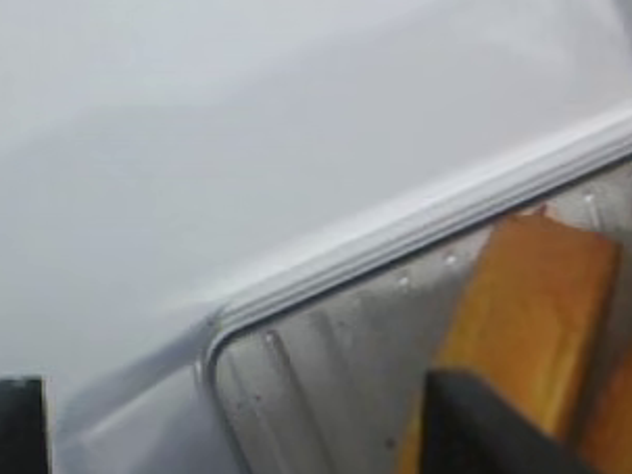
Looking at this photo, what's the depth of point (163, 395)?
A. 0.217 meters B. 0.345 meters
A
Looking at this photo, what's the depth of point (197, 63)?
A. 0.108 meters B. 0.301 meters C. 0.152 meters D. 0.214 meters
D
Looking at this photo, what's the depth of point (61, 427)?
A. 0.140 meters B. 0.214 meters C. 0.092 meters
B
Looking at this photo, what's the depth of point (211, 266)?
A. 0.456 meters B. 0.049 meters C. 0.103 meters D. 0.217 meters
D
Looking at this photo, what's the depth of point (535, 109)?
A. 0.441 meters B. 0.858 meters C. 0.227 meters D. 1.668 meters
C
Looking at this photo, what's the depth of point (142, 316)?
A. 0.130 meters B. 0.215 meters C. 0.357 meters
B
